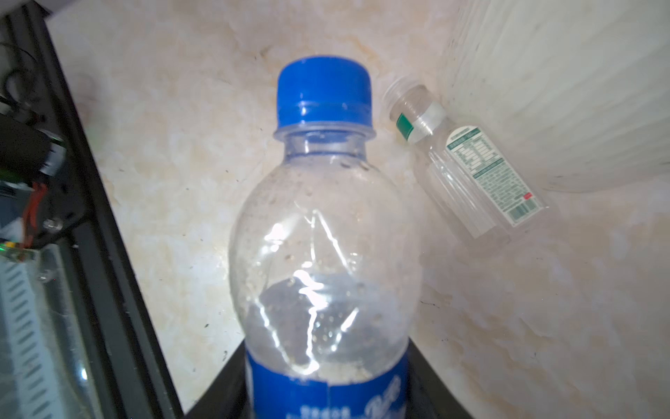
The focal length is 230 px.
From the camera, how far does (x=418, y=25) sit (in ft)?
0.933

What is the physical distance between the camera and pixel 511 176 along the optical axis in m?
0.168

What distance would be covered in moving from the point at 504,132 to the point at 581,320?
15.6 cm

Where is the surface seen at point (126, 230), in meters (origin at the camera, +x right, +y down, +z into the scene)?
(-0.218, 0.033, 0.258)

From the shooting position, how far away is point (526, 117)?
165 millimetres

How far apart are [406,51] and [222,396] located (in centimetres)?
32.7

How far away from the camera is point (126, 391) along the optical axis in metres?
0.212

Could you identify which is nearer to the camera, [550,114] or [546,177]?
[550,114]

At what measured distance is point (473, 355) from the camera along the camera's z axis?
192 millimetres

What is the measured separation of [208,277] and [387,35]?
1.077ft

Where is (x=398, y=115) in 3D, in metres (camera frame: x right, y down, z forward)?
(0.068, -0.073, 0.218)

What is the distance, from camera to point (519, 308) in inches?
7.76

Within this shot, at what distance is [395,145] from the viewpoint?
0.248 meters

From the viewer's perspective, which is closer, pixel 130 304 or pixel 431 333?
pixel 431 333

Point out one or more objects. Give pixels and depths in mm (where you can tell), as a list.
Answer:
- clear plastic bottle [322,235]
- cream ribbed bin [561,91]: 137 mm

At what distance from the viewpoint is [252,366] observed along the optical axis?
63mm

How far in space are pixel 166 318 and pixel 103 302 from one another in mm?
72

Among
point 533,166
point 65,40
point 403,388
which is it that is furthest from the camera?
point 65,40
